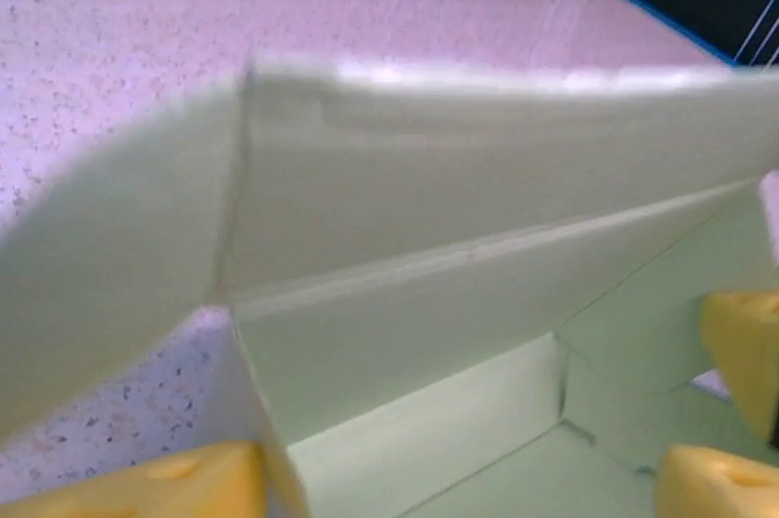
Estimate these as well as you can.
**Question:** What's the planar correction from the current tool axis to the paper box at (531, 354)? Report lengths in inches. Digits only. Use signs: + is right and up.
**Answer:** [1.0, -2.4]

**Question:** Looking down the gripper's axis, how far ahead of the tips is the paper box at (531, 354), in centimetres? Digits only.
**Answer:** 11.3

